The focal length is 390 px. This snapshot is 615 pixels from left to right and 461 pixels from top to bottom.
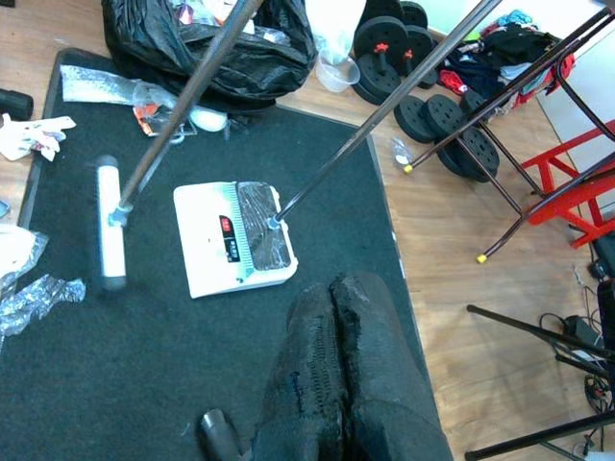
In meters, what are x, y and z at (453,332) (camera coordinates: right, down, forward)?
(0.402, 0.305, 1.119)

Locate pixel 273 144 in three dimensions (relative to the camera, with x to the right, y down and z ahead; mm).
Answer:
(-111, -231, 1092)

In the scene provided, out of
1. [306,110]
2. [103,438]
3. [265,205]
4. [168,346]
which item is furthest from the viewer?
[306,110]

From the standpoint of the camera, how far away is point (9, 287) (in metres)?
0.647

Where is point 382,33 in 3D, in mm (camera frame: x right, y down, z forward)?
(250, -696, 1399)

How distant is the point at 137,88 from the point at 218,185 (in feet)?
0.993

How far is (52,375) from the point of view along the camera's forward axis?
0.632 meters

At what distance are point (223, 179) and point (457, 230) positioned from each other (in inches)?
32.68

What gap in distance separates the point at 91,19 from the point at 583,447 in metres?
1.866

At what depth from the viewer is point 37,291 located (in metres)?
0.667

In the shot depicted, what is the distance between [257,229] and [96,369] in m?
0.397

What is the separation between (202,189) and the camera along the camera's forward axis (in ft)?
2.945

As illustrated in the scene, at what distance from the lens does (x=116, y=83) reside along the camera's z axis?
0.910 meters

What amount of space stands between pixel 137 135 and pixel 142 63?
15.9cm

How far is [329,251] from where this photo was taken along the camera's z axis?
40.38 inches

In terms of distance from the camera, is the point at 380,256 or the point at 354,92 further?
the point at 354,92

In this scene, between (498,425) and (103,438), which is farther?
(498,425)

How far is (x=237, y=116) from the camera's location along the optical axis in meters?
1.027

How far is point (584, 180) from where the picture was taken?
127.7 centimetres

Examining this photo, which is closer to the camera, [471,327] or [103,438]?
[103,438]

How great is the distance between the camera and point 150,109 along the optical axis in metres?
0.918

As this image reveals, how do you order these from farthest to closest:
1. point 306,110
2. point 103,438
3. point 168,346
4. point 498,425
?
point 306,110 > point 498,425 > point 168,346 > point 103,438

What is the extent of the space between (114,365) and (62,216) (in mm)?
298
